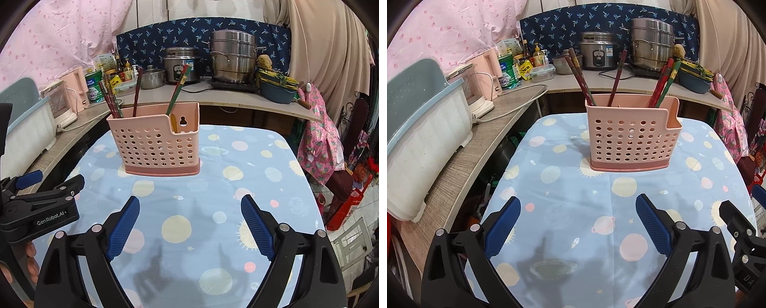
Prompt: how about the planet-print cloth at 576,227, is it farther than 10 cm from the camera
(yes/no)
Response: Yes

Prompt: Is it the case that the pink perforated utensil holder at 632,137 is closer to the camera than the counter at 567,83? (yes/no)
Response: Yes

Prompt: Let me know the depth of the rice cooker at 598,51. (in centimetres)
Response: 69.7

Prompt: What's the z-distance of the table at 567,213 from the camera in centimetres?
Response: 24.8

Prompt: Which of the surface at 544,61 or the surface at 654,254 is the shorter distance from the camera?
Response: surface at 654,254

Prompt: Assess if the stacked steel steamer at 652,45 is at a larger distance from the camera than the surface at 625,208. (yes/no)
Response: Yes

Prompt: does the surface at 580,101 sit further than 43 cm away from the lens
(yes/no)
Response: Yes

